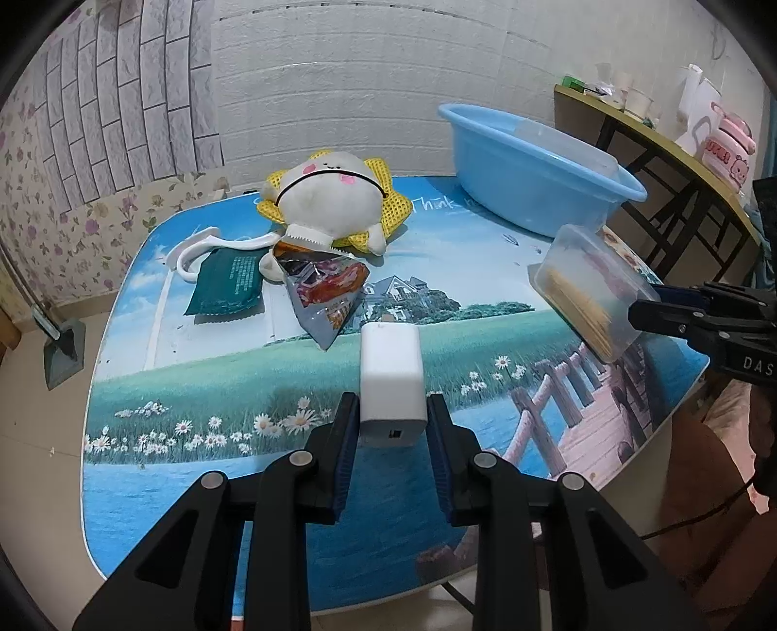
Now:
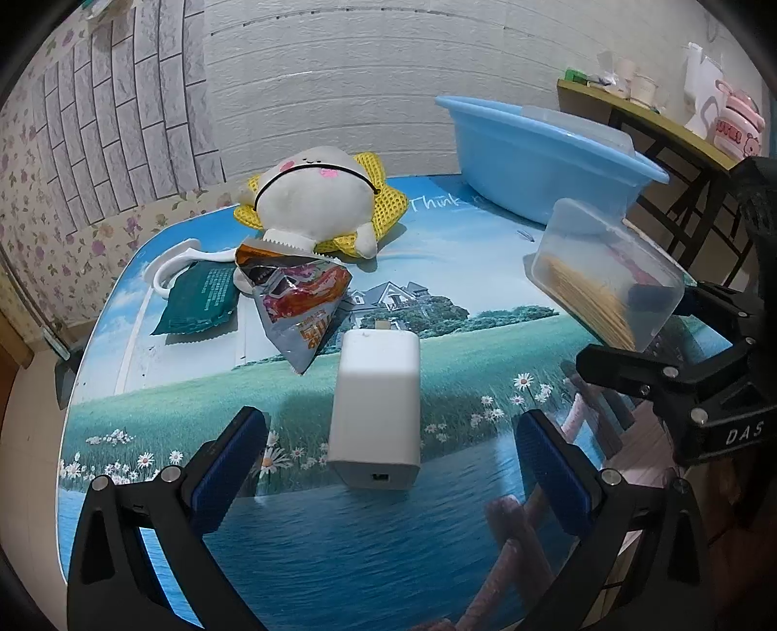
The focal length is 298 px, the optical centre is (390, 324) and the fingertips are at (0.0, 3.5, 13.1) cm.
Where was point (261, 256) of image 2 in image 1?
[293, 250]
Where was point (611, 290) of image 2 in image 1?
[596, 301]
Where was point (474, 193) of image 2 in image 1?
[467, 196]
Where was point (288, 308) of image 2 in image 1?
[318, 296]
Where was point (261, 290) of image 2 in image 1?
[294, 279]
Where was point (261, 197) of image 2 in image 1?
[285, 195]
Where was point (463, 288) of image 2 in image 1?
[456, 282]
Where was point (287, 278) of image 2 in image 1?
[317, 271]
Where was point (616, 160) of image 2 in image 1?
[599, 183]
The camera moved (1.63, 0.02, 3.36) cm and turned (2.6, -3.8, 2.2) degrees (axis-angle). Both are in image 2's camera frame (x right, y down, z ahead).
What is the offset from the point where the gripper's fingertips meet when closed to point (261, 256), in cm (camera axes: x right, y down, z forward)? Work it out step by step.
Same point in image 1: (293, 250)
Lens distortion: too large to triangulate
Depth by eye ≈ 12.6 cm
Right of the camera ≈ -6.0 cm
Down from the camera ≈ -3.2 cm
From the fingertips = (right, down, depth) - fingertips = (-6.0, -3.2, 12.6) - (0.0, 3.5, 13.1) = (-6.0, -6.7, -0.5) cm
Between the fingers? no
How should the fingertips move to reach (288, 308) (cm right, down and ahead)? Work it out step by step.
Same point in image 1: (318, 296)
Lens distortion: small
Without the rotation = (318, 296) rotated by (-2.6, 3.8, -2.2) degrees = (338, 312)
Disparity in x = 338 - 288 = 50 px
Pixels from centre = 338 - 390 = -52 px
Depth = (focal length * move right - pixels from centre * move ahead) / disparity = (298 * 1.63 - (-52) * 3.36) / 50 = (485.74 - (-174.72)) / 50 = 660.46 / 50 = 13.2 cm
Right of the camera ≈ -4.7 cm
Down from the camera ≈ -0.7 cm
From the fingertips = (right, down, depth) - fingertips = (-4.7, -0.7, 13.2) - (0.0, 3.5, 13.1) = (-4.7, -4.2, 0.1) cm
Between the fingers? no
